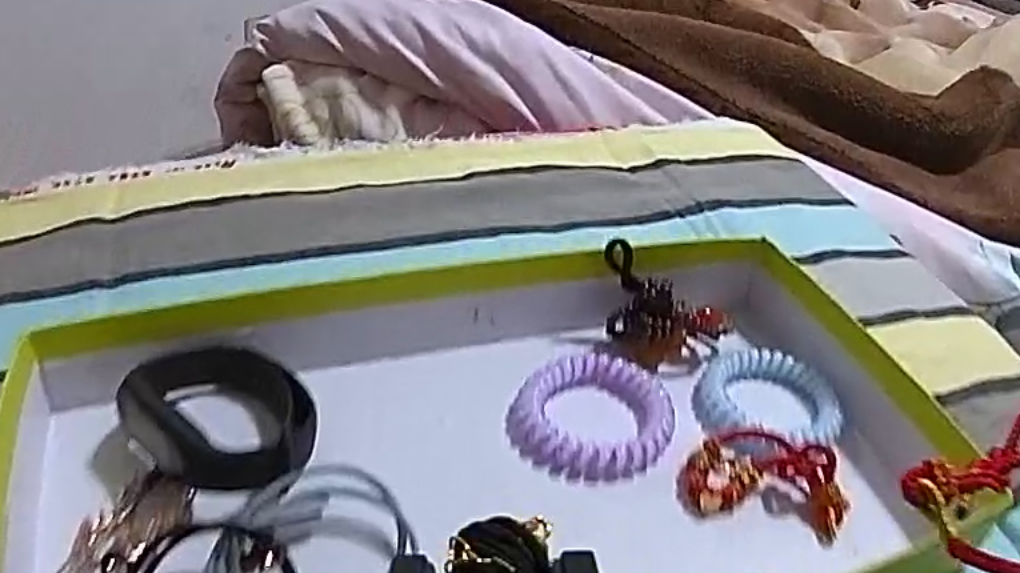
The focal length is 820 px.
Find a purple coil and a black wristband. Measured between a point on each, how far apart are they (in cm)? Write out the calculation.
Purple coil: at (592, 463), depth ~ 24.6 cm
Black wristband: at (236, 372), depth ~ 25.3 cm
Offset across the image ~ 11.5 cm
Depth offset = 25.3 - 24.6 = 0.7 cm
Straight-line distance = sqrt(offset across the image**2 + depth offset**2) = sqrt(11.5**2 + 0.7**2) = 11.5 cm
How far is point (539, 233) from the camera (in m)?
0.362
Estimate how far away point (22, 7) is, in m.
0.986
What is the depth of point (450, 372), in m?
0.283
